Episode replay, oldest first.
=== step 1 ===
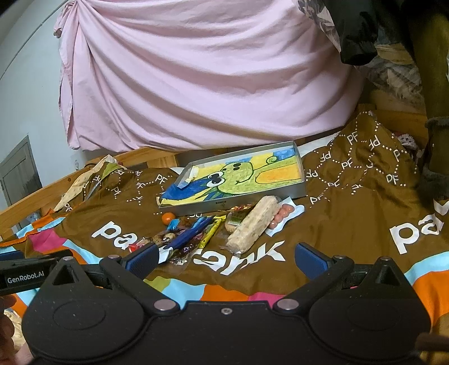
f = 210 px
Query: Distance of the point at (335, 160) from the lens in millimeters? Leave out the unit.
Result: 476
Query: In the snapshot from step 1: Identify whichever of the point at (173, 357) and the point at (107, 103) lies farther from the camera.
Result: point at (107, 103)
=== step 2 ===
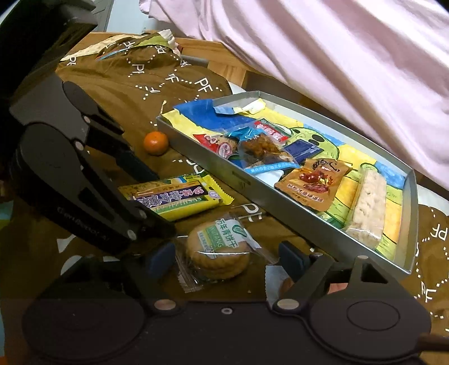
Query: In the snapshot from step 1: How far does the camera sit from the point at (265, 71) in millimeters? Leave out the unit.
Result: 568
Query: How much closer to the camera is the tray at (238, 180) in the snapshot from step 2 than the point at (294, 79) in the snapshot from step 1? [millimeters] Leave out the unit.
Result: 372
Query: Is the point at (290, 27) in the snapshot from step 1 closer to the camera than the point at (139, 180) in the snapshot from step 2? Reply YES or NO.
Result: NO
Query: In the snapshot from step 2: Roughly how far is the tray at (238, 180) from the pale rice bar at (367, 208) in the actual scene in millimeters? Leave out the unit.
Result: 135
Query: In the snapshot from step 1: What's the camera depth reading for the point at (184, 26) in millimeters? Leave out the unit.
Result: 551
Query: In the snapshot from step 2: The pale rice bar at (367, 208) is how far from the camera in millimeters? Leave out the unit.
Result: 175
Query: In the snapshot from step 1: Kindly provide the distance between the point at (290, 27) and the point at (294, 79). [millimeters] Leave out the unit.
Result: 207
